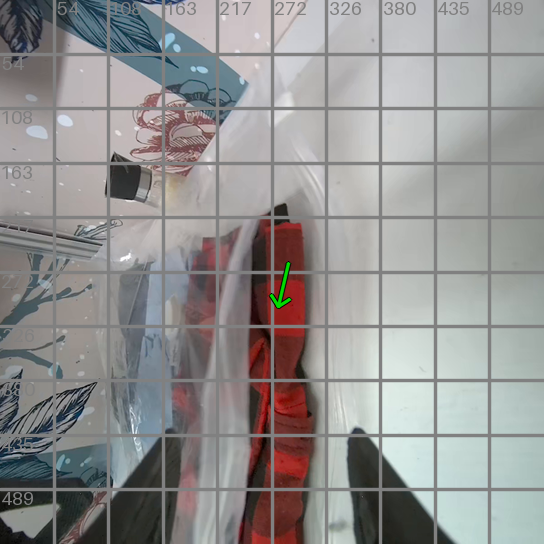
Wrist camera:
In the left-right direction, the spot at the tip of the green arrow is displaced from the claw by 15 millimetres right.
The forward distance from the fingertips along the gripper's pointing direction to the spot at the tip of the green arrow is 136 millimetres.
